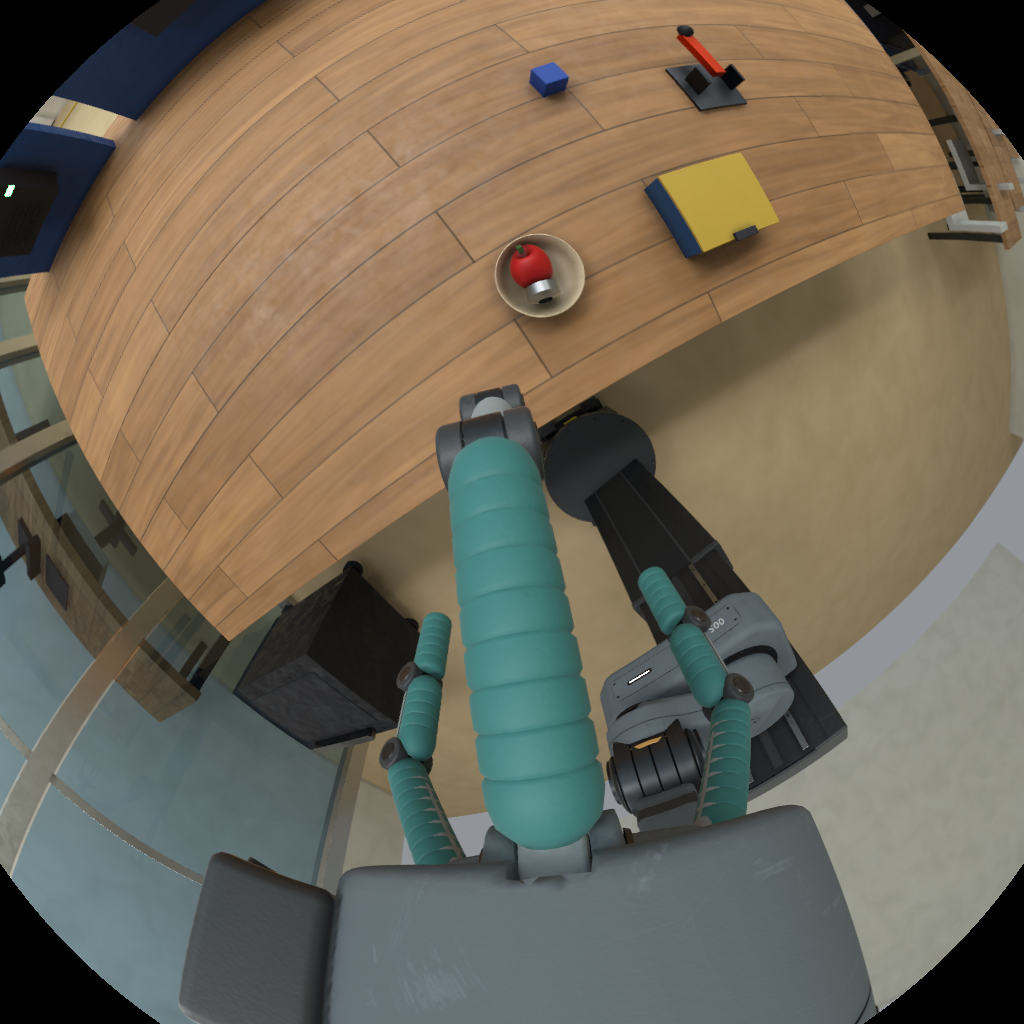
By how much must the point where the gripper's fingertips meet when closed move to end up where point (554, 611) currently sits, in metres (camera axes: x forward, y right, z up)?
(-0.128, -0.004, 0.006)

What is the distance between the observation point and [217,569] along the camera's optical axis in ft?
2.73

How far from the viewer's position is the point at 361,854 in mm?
2333

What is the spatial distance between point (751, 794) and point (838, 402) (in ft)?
6.84

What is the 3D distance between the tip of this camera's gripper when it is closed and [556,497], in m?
1.24

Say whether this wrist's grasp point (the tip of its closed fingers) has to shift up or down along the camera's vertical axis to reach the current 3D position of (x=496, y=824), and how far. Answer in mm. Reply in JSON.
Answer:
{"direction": "down", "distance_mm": 19}

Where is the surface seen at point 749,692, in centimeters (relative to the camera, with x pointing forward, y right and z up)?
(11.0, 9.0, -6.8)

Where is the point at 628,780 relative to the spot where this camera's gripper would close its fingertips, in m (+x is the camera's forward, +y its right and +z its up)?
(0.139, 0.115, -0.267)

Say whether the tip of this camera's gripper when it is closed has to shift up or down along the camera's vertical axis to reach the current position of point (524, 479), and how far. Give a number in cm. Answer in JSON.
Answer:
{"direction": "up", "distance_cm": 2.4}

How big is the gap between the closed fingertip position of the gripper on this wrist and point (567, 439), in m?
1.17

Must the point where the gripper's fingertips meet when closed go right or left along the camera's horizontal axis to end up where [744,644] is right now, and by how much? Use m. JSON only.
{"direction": "right", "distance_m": 0.297}

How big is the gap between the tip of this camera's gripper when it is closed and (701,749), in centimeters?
34.5

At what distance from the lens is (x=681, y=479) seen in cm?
165.0

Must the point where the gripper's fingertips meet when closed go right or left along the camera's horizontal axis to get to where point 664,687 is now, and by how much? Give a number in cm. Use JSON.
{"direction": "right", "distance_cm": 19.6}

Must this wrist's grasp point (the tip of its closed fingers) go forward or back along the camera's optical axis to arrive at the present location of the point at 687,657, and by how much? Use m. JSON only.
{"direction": "back", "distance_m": 0.042}

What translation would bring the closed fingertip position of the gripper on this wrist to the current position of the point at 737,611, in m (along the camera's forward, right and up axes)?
(0.255, 0.295, -0.115)

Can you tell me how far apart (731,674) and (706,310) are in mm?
732

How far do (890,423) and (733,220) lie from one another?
232.9 centimetres

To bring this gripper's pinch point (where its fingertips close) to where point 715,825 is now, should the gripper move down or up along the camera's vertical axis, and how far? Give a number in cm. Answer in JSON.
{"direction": "down", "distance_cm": 2.1}

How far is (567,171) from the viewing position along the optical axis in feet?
1.57
